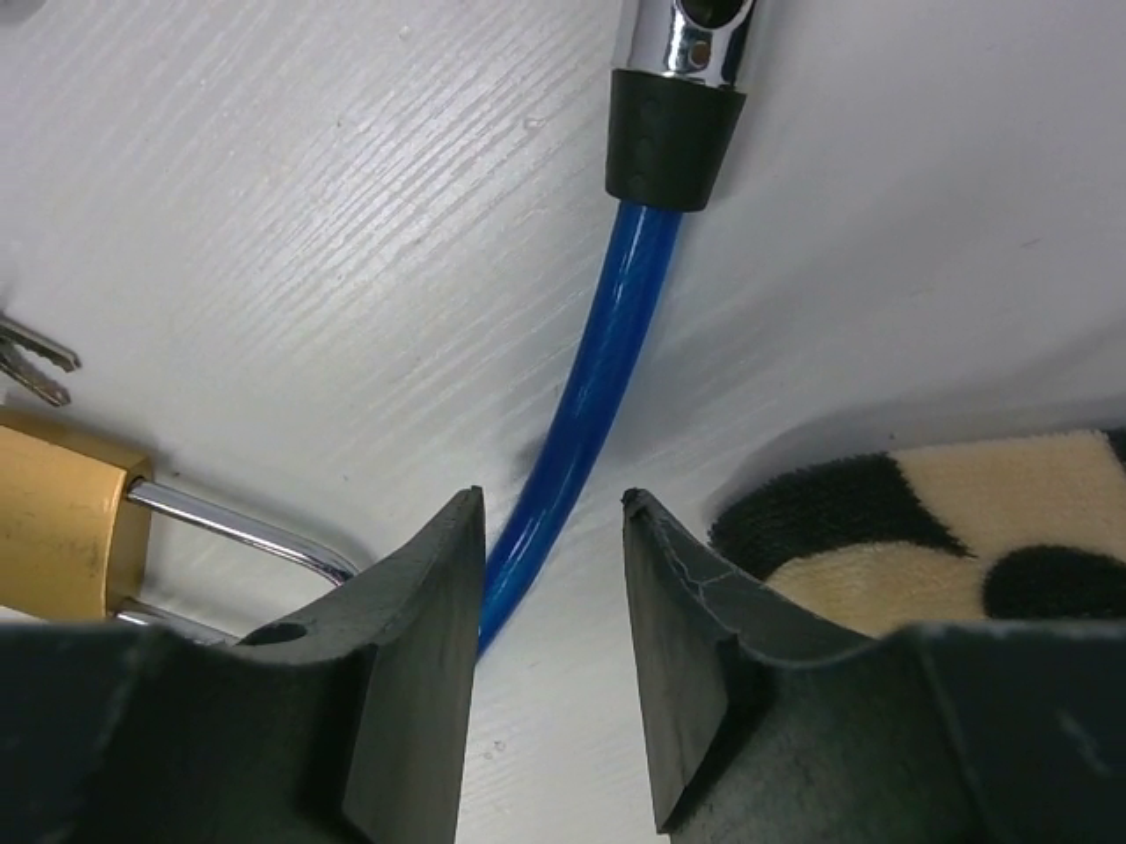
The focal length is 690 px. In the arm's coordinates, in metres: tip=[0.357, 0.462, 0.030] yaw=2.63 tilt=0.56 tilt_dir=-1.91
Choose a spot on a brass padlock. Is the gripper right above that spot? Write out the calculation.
Brass padlock: pixel (80, 493)
Where the gripper would land: (560, 479)
Offset right in the image ≈ -0.121 m
Offset up in the image ≈ -0.008 m
Image right, in the arm's axes = (cos(yaw), sin(yaw)) = (cos(2.63), sin(2.63)) = (-0.872, 0.490)
Image up, in the arm's axes = (-sin(yaw), cos(yaw)) = (-0.490, -0.872)
Move = offset right * image right + offset up * image up = -0.121 * (-0.872, 0.490) + (-0.008) * (-0.490, -0.872) = (0.109, -0.052) m
Target = tip + move = (0.357, 0.462) + (0.109, -0.052) = (0.466, 0.410) m
Length of the move = sqrt(0.109^2 + (-0.052)^2) = 0.121 m
Lined up (within 0.02 m)? 0.121 >= 0.02, so no
